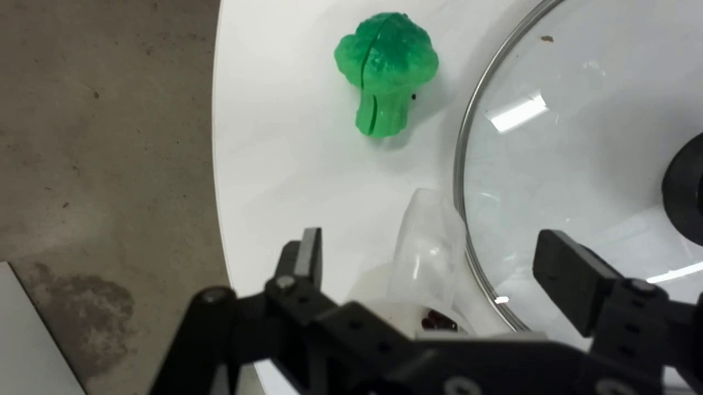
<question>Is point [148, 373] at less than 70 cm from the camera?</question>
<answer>No.</answer>
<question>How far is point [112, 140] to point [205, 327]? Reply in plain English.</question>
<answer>Roughly 115.8 cm in a straight line.</answer>
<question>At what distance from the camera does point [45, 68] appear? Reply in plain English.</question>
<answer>107.0 cm.</answer>
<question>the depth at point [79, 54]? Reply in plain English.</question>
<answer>It's roughly 105.0 cm from the lens.</answer>
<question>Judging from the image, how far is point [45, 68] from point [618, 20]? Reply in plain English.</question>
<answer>I'd say 130.4 cm.</answer>
